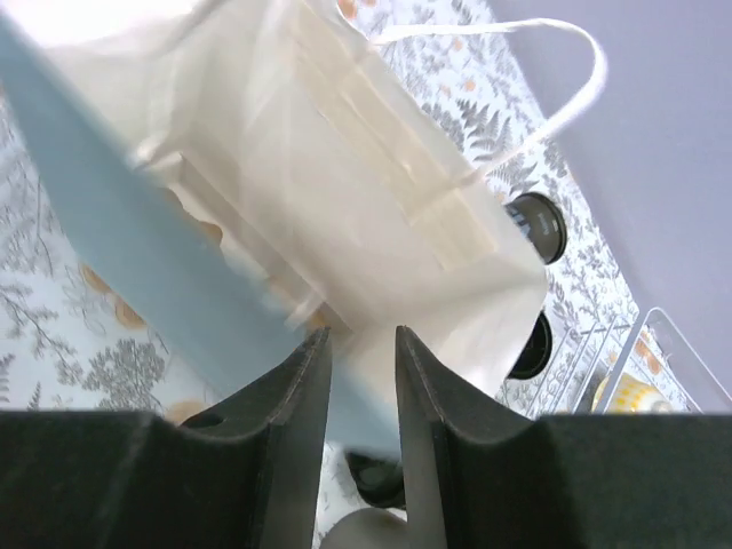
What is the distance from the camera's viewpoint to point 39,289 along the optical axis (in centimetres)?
35.0

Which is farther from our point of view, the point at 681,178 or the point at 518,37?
the point at 518,37

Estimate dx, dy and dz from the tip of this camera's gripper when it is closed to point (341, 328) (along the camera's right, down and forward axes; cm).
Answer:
(-2.2, 2.7, 27.4)

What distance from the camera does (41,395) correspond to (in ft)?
1.11

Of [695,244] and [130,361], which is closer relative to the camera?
[130,361]

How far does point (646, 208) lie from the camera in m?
0.60

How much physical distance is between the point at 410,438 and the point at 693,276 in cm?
66.4

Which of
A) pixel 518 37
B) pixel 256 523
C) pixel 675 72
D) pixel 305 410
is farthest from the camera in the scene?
pixel 518 37

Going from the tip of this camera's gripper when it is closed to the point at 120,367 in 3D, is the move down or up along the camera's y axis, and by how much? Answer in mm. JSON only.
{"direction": "down", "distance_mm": 53}

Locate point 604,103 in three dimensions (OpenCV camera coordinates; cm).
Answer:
(31.6, -23.4, 59.1)

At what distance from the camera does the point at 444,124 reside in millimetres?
560

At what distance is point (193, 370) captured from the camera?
0.39 metres

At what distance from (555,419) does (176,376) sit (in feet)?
1.30

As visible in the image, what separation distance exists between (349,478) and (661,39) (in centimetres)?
59.6

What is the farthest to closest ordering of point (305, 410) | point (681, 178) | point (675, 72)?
point (681, 178) > point (675, 72) > point (305, 410)

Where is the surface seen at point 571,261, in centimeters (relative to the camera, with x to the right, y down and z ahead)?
(28.0, -2.5, 61.2)

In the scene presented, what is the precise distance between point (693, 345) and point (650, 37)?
1.381 ft

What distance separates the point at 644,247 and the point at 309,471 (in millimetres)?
679

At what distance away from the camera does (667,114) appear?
1.775 ft

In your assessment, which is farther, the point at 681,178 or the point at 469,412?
the point at 681,178

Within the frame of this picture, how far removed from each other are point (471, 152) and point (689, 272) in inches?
13.36

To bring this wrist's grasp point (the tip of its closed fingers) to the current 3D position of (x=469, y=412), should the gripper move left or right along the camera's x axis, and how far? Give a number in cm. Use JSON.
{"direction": "right", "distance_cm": 1.9}

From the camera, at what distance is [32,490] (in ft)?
0.10

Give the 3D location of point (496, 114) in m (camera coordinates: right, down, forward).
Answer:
(0.176, -0.222, 0.603)

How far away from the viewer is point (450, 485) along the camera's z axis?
5.1 centimetres

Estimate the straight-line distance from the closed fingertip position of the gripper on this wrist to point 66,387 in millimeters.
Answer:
311

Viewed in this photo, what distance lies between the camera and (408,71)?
0.55 m
